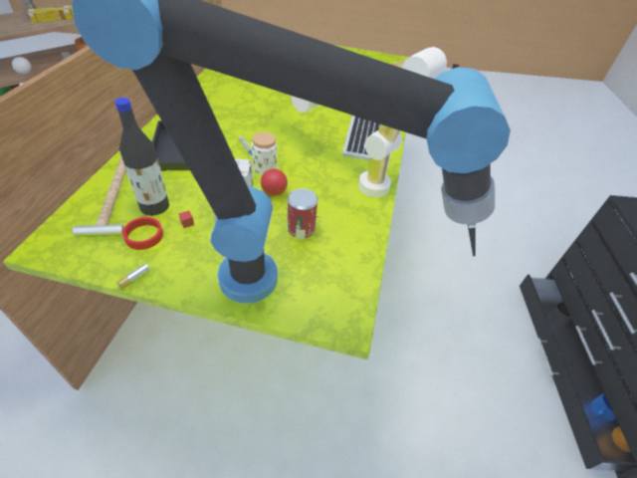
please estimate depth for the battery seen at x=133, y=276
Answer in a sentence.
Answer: The z-distance from the camera to the battery seen at x=133, y=276 is 885 mm.
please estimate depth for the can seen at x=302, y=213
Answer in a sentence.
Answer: The z-distance from the camera to the can seen at x=302, y=213 is 954 mm.
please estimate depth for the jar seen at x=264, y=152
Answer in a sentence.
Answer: The z-distance from the camera to the jar seen at x=264, y=152 is 1125 mm.
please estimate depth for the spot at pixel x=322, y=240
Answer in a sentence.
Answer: The z-distance from the camera to the spot at pixel x=322, y=240 is 1024 mm.
